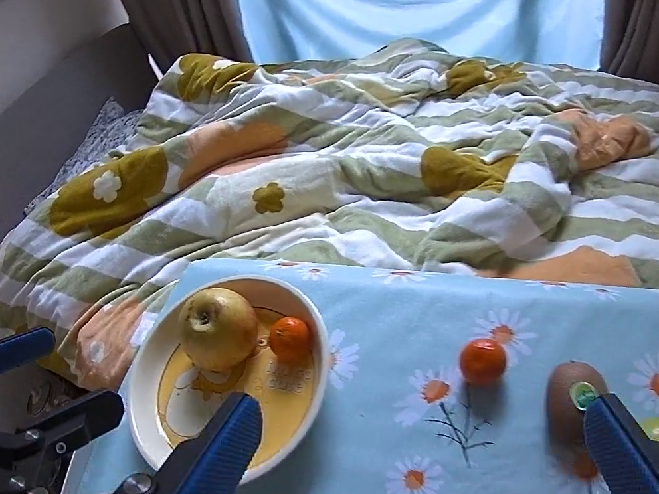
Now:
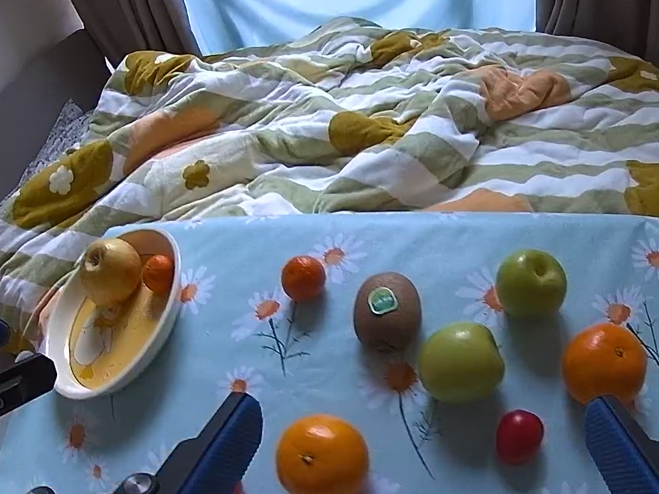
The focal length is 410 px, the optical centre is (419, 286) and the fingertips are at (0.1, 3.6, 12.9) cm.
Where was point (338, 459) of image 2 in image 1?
out of view
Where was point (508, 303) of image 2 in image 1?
out of view
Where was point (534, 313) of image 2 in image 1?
out of view
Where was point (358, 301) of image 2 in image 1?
[551, 392]
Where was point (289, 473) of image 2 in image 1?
out of view
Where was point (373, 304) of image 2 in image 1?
[577, 400]
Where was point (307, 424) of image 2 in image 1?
out of view
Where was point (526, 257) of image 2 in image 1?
out of view
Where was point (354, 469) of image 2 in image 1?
out of view
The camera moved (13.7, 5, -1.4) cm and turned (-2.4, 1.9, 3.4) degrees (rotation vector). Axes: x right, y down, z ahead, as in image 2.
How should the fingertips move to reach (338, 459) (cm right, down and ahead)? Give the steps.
Same point in image 1: out of view, so can't triangulate
Depth ≈ 21.4 cm
Right of the camera ≈ -4.6 cm
Down from the camera ≈ 9.8 cm
Offset = (right, down, depth) − fingertips = (-4.6, 9.8, 21.4) − (0.1, 3.6, 12.9) = (-4.7, 6.2, 8.5) cm
Between the fingers? no
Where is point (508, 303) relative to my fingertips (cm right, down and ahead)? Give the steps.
Same point in image 1: out of view, so can't triangulate
Depth ≈ 28.6 cm
Right of the camera = (x − centre x) × depth ÷ focal length = (508 − 419) × 28.6 ÷ 410 = 6.2 cm
Down from the camera = (y − centre y) × depth ÷ focal length = (303 − 286) × 28.6 ÷ 410 = 1.2 cm
Offset = (right, down, depth) − fingertips = (6.2, 1.2, 28.6) − (0.1, 3.6, 12.9) = (6.1, -2.4, 15.7) cm
Between the fingers? no
